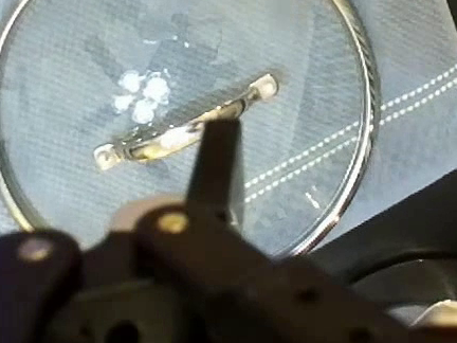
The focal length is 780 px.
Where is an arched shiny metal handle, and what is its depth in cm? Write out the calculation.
Location: (149, 148)
Endpoints: (97, 167), (277, 89)
Apparent span = sqrt((277 - 97)^2 + (167 - 89)^2) = 196 px
Real span ≈ 12.8 cm
Depth = focal length * real span / apparent span = 780 * 12.8 / 196 = 50.9 cm
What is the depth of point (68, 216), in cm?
51.0
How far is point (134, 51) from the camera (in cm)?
50.1
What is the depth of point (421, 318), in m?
0.53
